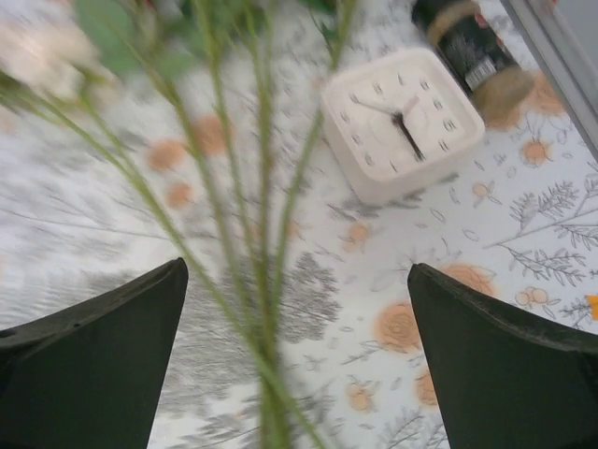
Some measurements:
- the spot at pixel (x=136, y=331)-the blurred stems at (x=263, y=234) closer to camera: the spot at pixel (x=136, y=331)
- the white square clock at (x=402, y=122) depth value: 24.2 cm
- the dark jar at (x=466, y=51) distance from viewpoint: 25.0 cm
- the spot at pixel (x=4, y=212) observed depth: 29.7 cm
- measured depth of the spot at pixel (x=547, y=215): 24.3 cm
